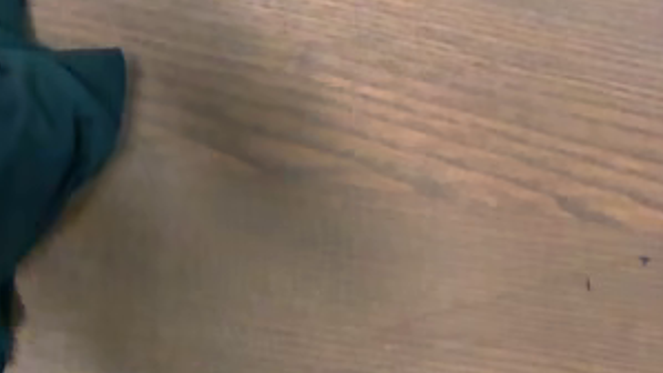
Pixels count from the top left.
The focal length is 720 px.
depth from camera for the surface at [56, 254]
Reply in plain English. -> It's roughly 32.9 centimetres from the lens.
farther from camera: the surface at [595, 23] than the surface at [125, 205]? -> Yes
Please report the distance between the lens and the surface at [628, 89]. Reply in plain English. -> Approximately 45.6 centimetres.
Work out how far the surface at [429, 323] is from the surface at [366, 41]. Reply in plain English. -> It's about 16.3 centimetres.
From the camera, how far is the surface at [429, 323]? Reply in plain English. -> Estimated at 36.7 centimetres.
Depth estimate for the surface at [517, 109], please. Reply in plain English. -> About 43.0 centimetres.
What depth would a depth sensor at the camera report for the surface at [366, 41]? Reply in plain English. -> About 42.2 centimetres.
